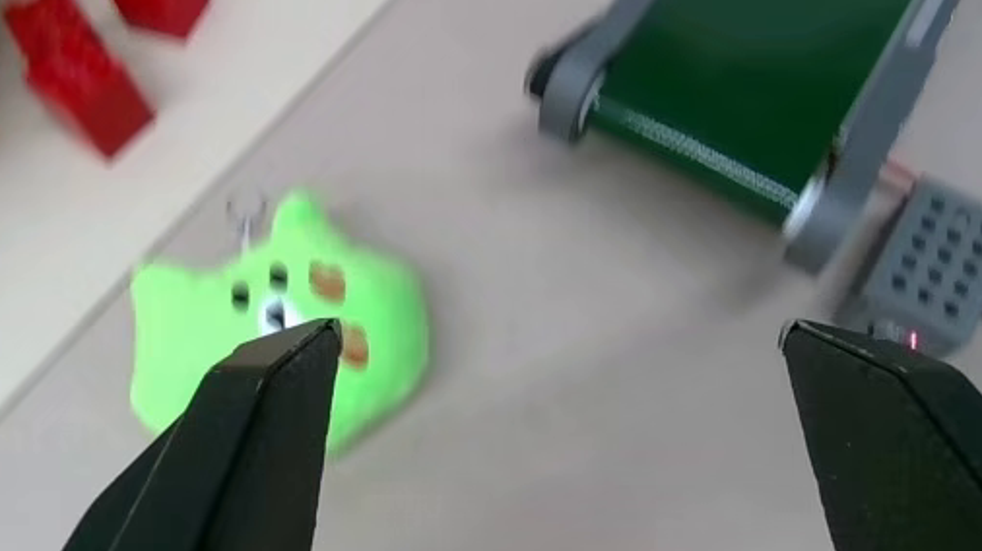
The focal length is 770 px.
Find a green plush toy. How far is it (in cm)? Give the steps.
Pixel: (307, 274)
Edge pixels: (136, 319), (427, 325)
Apparent size = sqrt((427 - 136)**2 + (325 - 319)**2) = 291 px
True size ~ 9.8 cm
Depth = focal length * true size / apparent size = 770 * 9.8 / 291 = 25.9 cm
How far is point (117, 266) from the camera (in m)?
0.310
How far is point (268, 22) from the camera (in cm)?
36.3
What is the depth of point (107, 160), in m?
0.326
